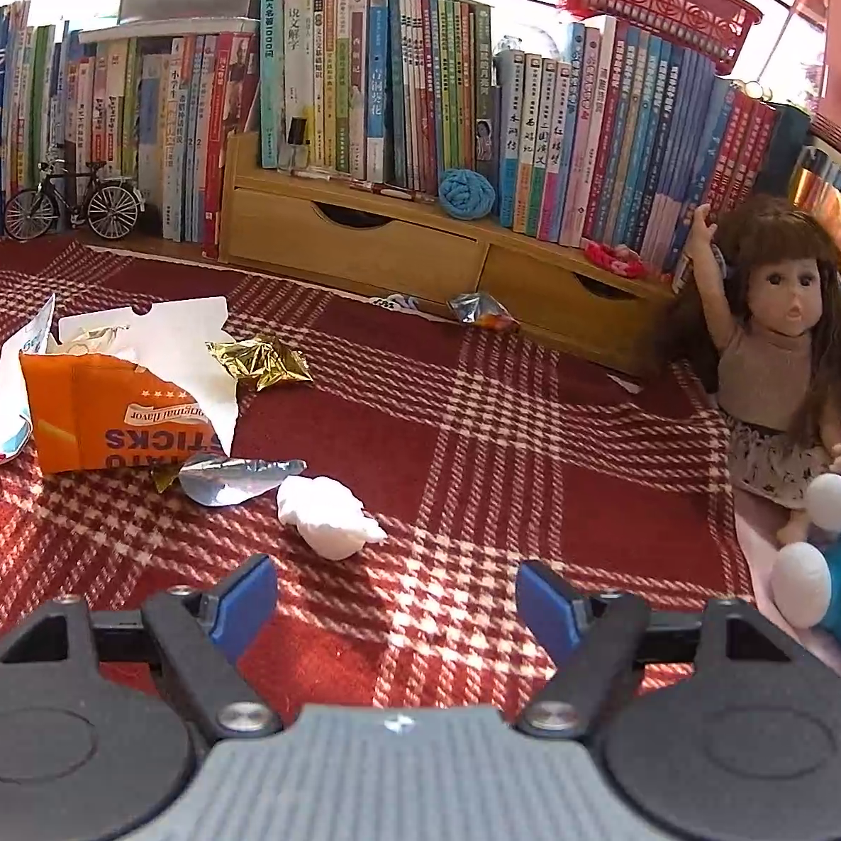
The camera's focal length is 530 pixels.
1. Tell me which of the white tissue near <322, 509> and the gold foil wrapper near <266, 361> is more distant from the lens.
the gold foil wrapper
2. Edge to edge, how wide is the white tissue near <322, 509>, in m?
0.03 meters
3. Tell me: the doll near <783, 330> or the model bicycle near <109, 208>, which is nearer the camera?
the doll
